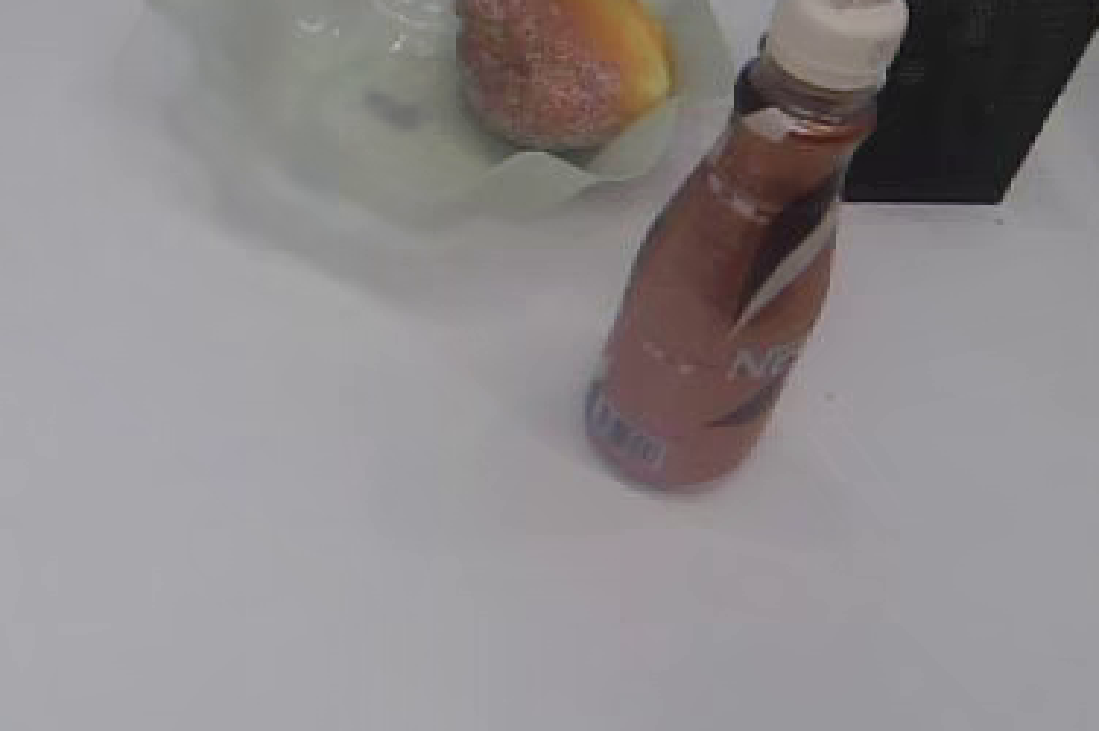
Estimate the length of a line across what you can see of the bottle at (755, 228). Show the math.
True span ≈ 4.7 cm
Edges: (675, 196), (832, 259)
Span in pixels = √((832 - 675)² + (259 - 196)²) = 169 px
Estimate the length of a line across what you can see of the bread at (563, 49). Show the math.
True span ≈ 8.0 cm
Edges: (457, 49), (667, 49)
Span in pixels = 667 - 457 = 210 px
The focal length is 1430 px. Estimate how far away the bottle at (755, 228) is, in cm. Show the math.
Distance = focal length · true span / span in pixels = 1430 · 4.7 / 169 = 39.8 cm
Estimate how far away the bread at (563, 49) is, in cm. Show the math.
Distance = focal length · true span / span in pixels = 1430 · 8.0 / 210 = 54.5 cm
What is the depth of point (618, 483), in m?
0.473
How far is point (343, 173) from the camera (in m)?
0.556
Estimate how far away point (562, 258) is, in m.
0.540
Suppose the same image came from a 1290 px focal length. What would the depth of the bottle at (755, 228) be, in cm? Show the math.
Distance = focal length · true span / span in pixels = 1290 · 4.7 / 169 = 35.9 cm
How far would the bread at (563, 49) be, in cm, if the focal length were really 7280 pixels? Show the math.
Distance = focal length · true span / span in pixels = 7280 · 8.0 / 210 = 277.3 cm
